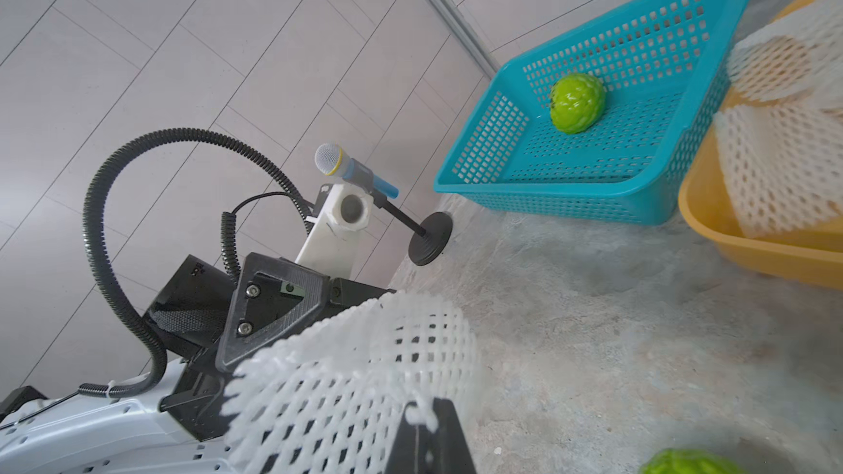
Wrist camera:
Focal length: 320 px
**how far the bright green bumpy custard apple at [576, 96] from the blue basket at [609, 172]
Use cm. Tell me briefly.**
Close to 11.1 cm.

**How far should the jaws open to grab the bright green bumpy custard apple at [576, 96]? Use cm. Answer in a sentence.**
My estimate is 7.3 cm.

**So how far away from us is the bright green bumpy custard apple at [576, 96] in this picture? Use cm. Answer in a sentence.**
I'd say 45.1 cm.

